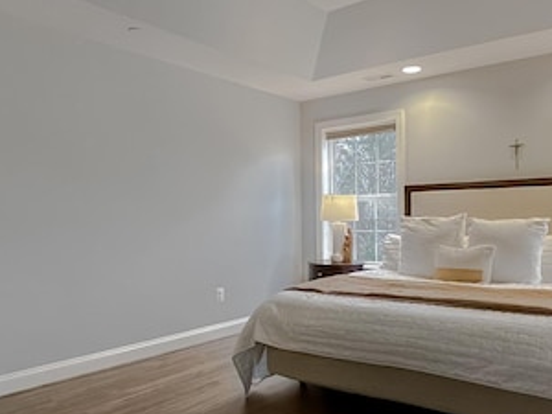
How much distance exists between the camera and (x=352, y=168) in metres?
5.19

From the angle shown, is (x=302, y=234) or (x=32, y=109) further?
(x=302, y=234)

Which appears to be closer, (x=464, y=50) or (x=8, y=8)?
(x=8, y=8)

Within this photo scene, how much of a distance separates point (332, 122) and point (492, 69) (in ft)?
5.43

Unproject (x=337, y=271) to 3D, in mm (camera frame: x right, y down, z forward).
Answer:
(572, 583, 4473)

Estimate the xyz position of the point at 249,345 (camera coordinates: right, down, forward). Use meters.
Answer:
(-0.15, 0.84, 3.03)

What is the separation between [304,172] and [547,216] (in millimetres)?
2511

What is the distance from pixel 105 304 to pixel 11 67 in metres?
1.72

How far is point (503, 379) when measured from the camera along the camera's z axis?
6.83 ft

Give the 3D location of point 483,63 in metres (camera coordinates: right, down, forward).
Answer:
(1.75, -1.20, 4.09)

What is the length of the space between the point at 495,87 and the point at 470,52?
1.72 feet

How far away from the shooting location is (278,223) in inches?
205

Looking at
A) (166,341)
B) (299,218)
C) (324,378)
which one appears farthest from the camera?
(299,218)

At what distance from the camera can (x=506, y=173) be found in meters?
4.04

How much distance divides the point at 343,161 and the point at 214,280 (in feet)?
6.09

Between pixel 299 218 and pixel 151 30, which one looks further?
pixel 299 218

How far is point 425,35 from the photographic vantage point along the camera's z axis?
370cm

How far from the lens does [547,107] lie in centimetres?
385

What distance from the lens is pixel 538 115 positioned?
153 inches

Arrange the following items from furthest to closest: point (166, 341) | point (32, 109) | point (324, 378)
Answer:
point (166, 341), point (32, 109), point (324, 378)

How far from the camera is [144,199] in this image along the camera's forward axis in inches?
159

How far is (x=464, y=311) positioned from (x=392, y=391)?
546mm

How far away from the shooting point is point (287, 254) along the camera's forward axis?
5.31 m
